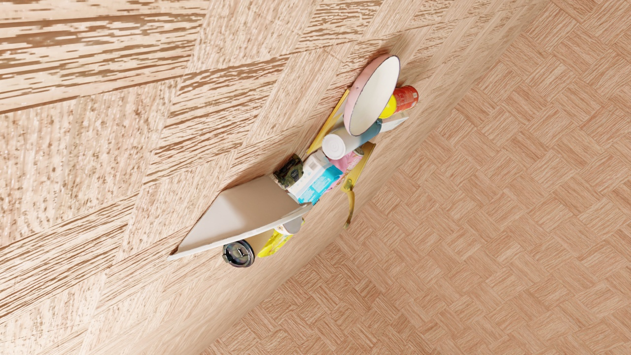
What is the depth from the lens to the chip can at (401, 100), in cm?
123.1
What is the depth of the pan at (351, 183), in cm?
147.5
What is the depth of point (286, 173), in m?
1.045
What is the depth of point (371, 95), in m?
0.961
